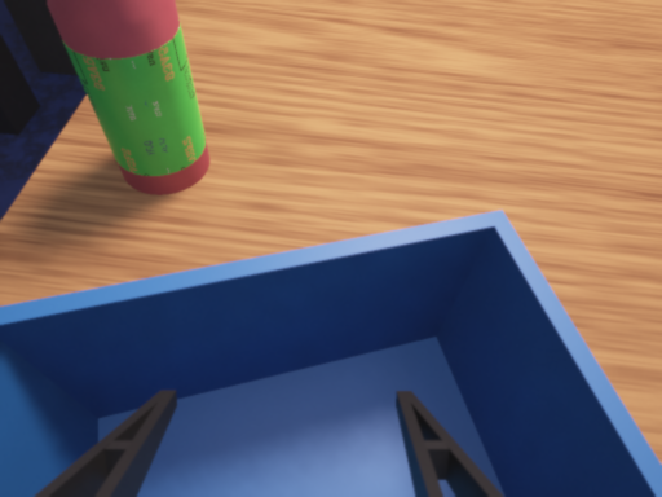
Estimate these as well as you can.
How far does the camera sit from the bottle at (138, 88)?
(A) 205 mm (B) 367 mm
(A)

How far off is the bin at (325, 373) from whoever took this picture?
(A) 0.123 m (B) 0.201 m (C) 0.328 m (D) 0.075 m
(B)

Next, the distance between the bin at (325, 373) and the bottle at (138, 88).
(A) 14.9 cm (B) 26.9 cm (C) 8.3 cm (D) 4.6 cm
(A)

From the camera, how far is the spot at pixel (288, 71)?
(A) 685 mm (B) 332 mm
(B)

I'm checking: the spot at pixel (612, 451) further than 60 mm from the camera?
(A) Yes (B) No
(A)

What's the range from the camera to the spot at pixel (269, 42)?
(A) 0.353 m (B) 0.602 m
(A)

